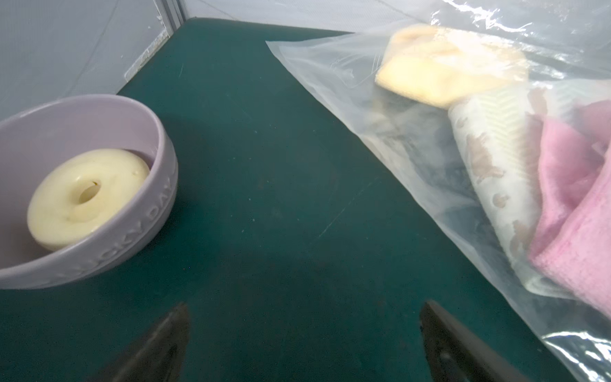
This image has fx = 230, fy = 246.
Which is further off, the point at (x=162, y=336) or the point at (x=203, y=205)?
point at (x=203, y=205)
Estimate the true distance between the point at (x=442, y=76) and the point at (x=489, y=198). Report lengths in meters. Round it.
0.13
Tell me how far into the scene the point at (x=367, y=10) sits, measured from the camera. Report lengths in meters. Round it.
0.33
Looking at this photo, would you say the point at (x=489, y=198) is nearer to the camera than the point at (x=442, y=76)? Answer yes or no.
yes
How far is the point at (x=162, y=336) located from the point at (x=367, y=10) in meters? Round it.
0.41
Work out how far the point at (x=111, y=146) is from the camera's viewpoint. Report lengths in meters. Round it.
0.18
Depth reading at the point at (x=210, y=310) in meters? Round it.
0.15
